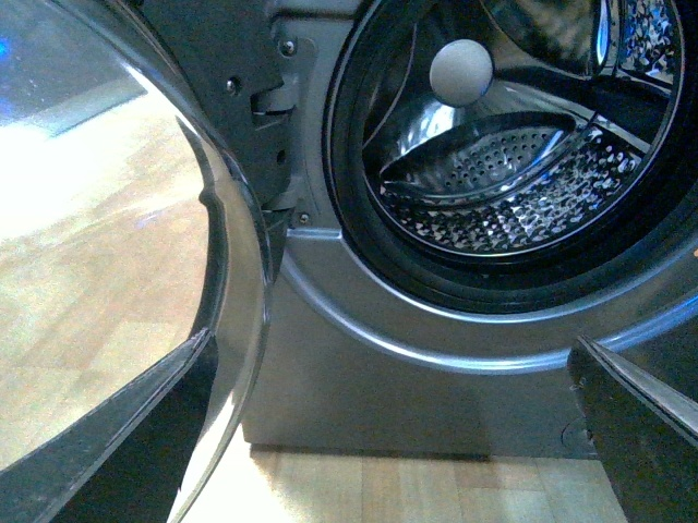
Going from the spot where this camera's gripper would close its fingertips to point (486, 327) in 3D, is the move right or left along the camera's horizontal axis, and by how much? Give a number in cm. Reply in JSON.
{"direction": "right", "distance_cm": 15.2}

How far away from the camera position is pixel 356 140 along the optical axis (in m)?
0.39

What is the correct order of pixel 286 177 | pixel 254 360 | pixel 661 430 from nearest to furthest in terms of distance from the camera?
pixel 661 430, pixel 254 360, pixel 286 177

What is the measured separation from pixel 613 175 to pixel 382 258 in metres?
0.30

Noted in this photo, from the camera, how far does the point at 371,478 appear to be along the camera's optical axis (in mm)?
635

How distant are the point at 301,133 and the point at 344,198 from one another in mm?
77

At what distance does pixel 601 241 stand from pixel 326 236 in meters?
0.32

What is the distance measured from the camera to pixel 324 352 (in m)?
0.53

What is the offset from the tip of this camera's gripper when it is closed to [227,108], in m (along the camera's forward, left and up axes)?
(0.172, 0.087, 0.119)

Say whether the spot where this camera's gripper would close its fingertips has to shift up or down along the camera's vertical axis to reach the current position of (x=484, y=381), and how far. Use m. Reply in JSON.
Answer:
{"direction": "down", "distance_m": 0.127}

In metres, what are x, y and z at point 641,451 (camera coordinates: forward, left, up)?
(0.077, -0.052, -0.033)

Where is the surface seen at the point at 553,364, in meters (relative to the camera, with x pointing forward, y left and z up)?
(0.525, -0.248, -0.117)

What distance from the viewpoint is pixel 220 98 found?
0.27 meters

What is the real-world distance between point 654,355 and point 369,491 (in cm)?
41.2

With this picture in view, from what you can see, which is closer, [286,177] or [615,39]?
[286,177]

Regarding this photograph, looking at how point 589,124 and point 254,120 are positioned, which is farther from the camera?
point 589,124

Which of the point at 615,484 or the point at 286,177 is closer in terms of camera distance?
the point at 615,484

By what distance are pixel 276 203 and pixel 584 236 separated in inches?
14.75

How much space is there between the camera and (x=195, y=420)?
89 millimetres

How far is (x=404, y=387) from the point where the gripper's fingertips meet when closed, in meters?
0.48

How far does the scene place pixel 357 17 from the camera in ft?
1.07

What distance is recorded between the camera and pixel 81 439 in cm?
6.5

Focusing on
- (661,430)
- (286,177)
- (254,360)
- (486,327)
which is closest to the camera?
(661,430)

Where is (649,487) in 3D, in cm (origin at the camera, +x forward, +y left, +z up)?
(7.5, -5.3, -3.8)

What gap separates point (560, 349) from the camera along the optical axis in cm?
52.2

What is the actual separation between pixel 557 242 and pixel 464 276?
12.7 centimetres

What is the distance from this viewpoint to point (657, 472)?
0.07 meters
